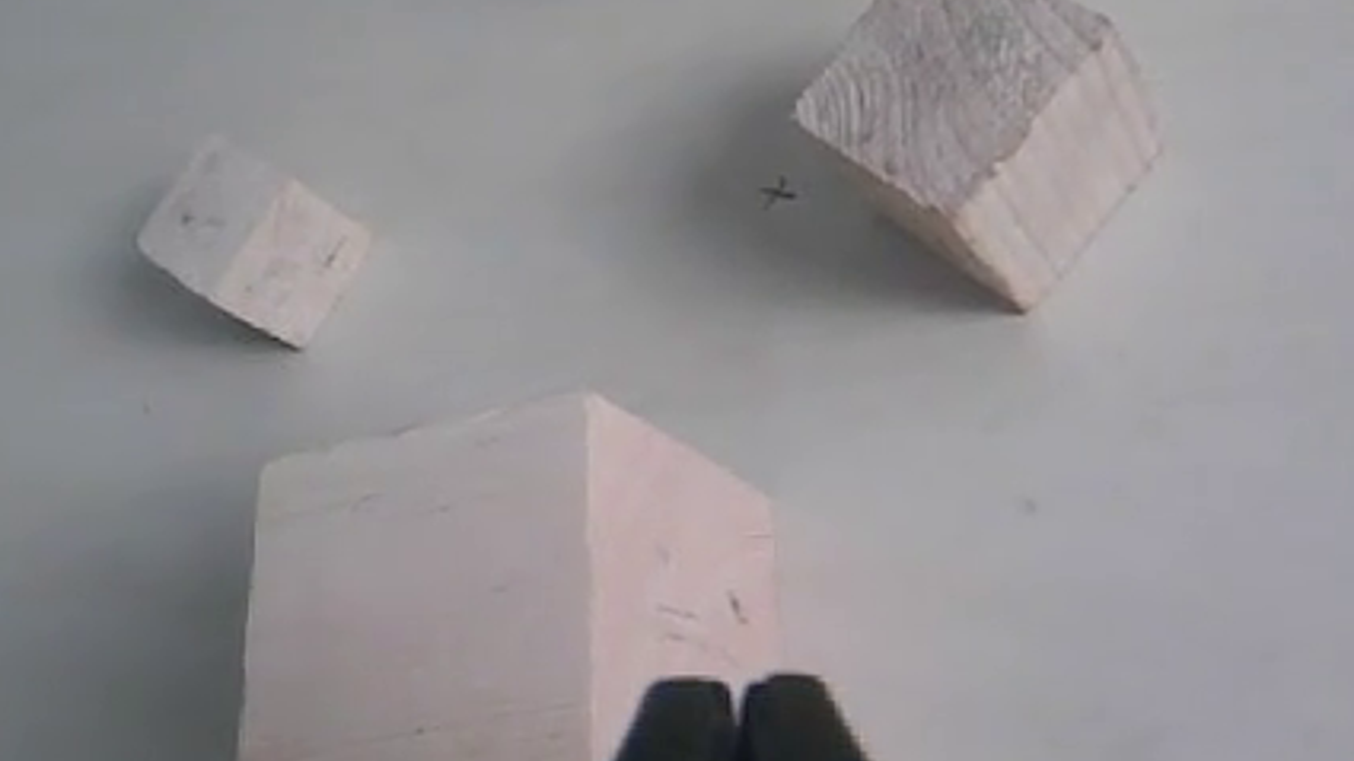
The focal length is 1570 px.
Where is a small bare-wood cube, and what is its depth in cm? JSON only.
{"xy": [253, 237], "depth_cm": 41.7}
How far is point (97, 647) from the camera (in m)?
0.447
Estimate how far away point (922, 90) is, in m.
0.315
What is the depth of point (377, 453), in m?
0.298
